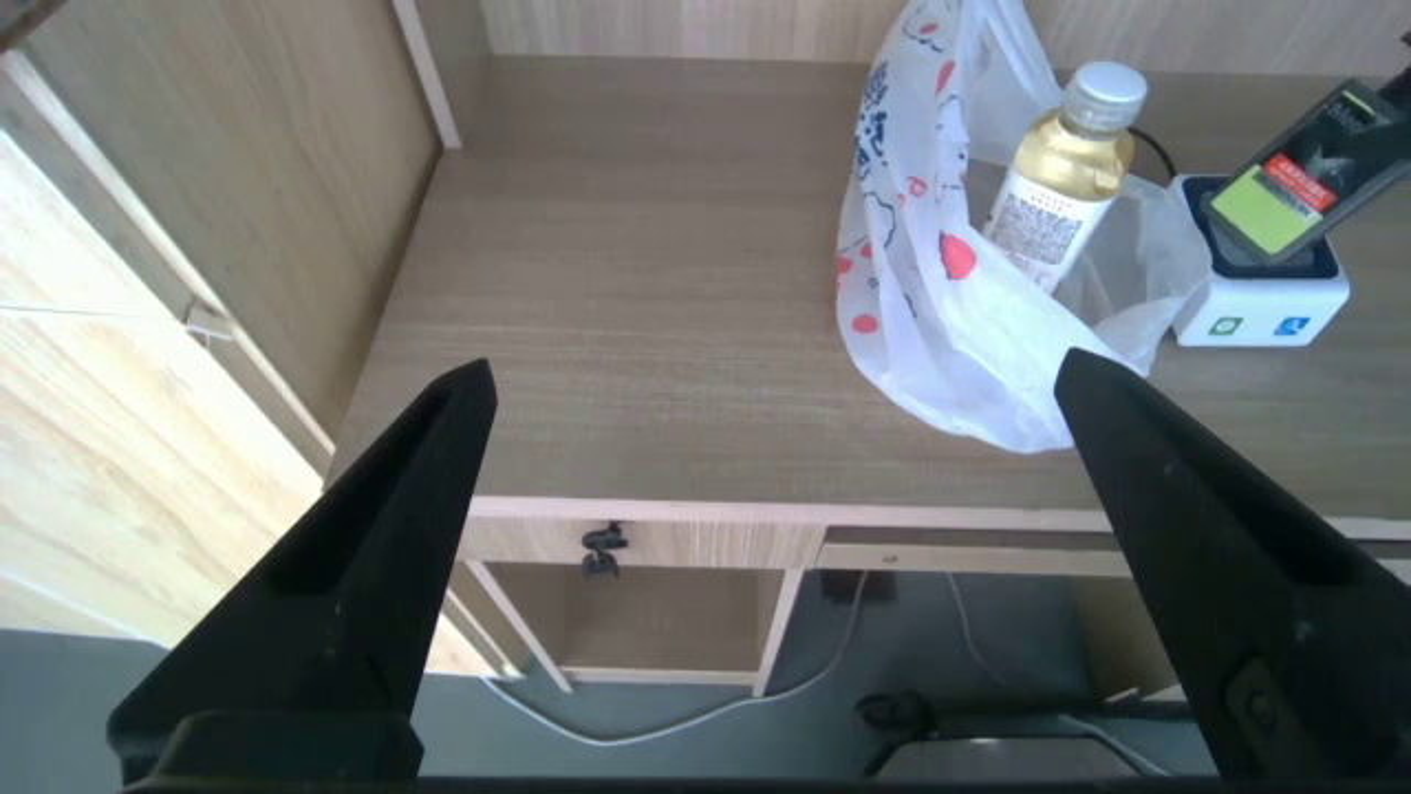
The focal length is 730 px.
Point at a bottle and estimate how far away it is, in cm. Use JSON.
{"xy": [1070, 166], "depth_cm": 40.9}
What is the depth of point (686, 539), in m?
0.528
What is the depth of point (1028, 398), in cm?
42.6
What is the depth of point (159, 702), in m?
0.068
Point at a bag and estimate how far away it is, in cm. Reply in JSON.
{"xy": [957, 334], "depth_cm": 43.7}
